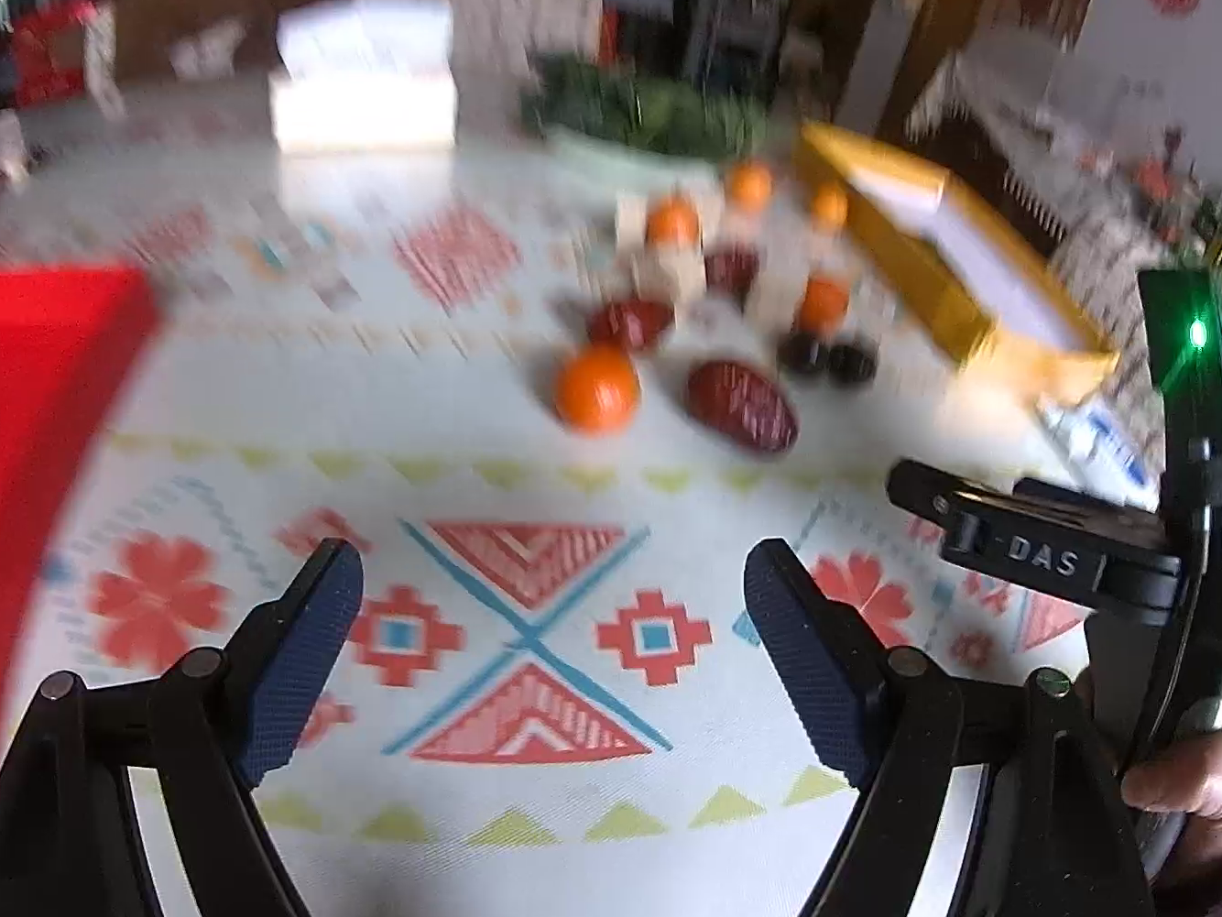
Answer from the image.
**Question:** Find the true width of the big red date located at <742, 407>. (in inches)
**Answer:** 1.1

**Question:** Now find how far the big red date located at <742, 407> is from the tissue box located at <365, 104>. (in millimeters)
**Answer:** 333

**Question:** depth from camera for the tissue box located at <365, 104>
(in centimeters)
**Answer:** 35.4

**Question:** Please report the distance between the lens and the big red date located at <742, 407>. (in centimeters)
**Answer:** 20.4

